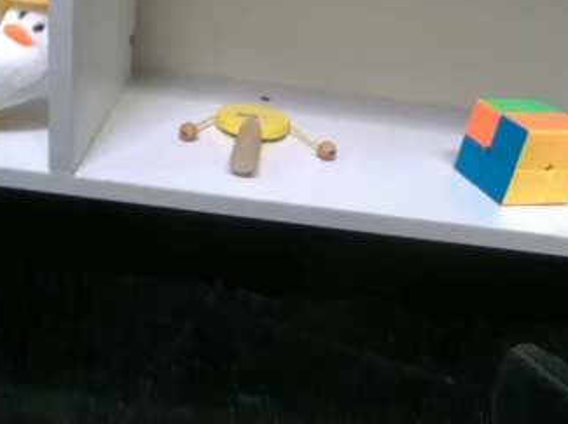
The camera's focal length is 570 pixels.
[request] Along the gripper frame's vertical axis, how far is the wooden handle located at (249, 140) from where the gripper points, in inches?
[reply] You'd move 3.1 inches down.
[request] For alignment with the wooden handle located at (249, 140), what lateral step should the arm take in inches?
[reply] Looks like 0.4 inches right.
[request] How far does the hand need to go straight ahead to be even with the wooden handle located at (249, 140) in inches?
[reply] Close to 10.1 inches.
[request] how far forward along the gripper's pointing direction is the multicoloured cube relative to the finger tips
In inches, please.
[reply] Estimated 8.7 inches.
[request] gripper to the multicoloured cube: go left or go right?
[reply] Should be right.
